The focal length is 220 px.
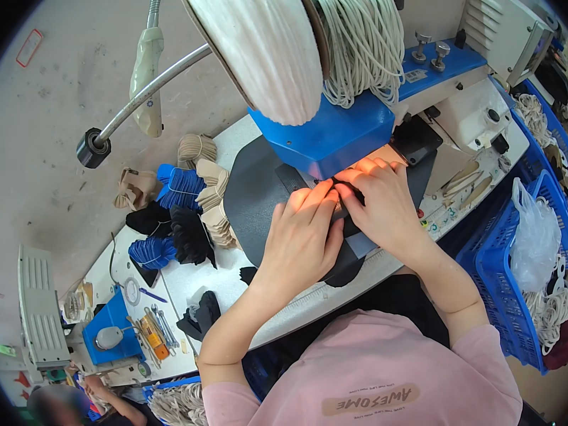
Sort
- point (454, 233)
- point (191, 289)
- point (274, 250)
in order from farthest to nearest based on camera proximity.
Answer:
1. point (454, 233)
2. point (191, 289)
3. point (274, 250)

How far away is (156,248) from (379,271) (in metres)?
0.521

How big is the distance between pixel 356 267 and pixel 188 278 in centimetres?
40.6

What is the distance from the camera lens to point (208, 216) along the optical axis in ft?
1.383

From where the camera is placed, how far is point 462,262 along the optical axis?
53.8 centimetres

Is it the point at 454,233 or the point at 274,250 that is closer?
the point at 274,250

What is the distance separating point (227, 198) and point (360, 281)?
297 millimetres

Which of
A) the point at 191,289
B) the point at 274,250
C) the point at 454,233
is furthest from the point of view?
the point at 454,233

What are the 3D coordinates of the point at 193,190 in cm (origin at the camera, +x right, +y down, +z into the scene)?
(-21.9, -5.5, 49.7)

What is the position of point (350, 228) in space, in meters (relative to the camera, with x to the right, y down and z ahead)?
(0.080, 0.019, 0.255)

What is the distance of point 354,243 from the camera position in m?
0.252

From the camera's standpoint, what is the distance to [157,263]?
18.76 inches

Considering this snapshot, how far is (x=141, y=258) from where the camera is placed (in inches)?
17.96

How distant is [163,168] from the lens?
0.482 metres

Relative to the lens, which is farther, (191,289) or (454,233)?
(454,233)

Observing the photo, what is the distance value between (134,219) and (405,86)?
24.81 inches

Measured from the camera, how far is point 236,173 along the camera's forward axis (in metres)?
0.317

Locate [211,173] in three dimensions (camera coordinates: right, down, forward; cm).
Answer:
(-16.5, -9.1, 46.9)

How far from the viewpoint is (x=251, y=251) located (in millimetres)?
284

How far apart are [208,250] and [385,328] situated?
0.412 m

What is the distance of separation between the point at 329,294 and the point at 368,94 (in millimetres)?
366

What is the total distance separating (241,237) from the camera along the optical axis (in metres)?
0.292
